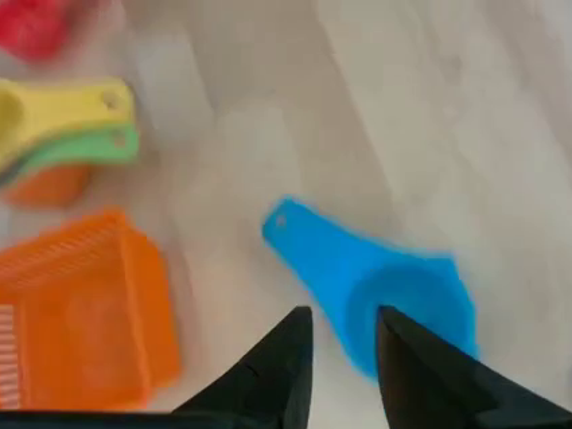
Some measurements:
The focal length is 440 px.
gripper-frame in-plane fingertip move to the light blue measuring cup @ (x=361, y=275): 2.0 cm to the right / 3.6 cm down.
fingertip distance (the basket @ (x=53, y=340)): 27.8 cm.
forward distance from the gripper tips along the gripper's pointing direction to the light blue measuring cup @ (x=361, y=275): 11.1 cm.
